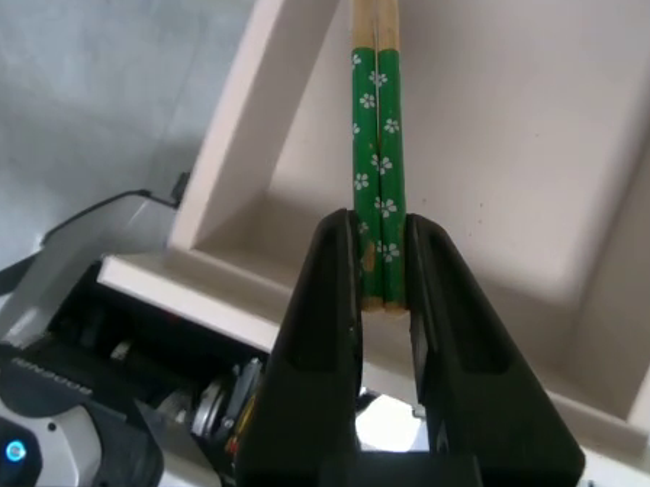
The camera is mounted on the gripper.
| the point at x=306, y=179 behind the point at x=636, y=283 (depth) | 112 millimetres |
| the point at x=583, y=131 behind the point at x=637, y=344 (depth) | 117 millimetres |
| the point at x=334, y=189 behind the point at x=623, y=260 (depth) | 76 millimetres |
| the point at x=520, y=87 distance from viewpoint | 461 millimetres |
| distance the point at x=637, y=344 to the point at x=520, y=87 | 259 millimetres |
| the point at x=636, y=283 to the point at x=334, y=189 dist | 274 millimetres |
